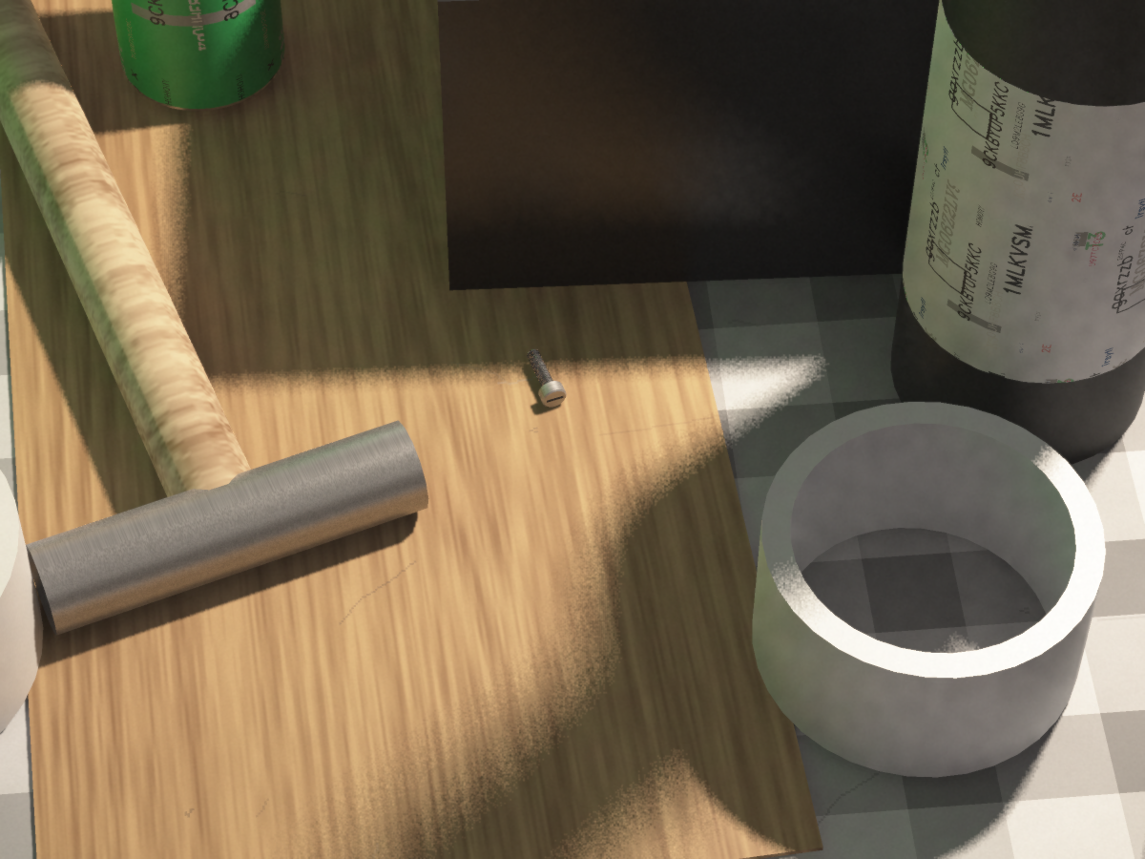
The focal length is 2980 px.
What depth would a depth sensor at the camera report for the spot at (841, 46)? Give it in cm.
Answer:
83.7cm
Tell me how far into the scene the spot at (670, 751) sits, measured from the camera. Give it in cm.
Answer:
80.7cm
Check whether the distance from the camera to the hammer at pixel (166, 390) exceeds 130cm.
Answer:
no
Give me the depth of the bolt at pixel (549, 387). Give it in cm.
Answer:
87.6cm
What distance is the spot at (817, 152) from the camera at? Give it in cm.
Answer:
87.0cm
Guess how far the spot at (861, 240) is from the lens. Give it in cm.
Answer:
90.1cm
Can you tell how far the spot at (340, 493) is from the camera? Give it in cm.
Answer:
83.1cm
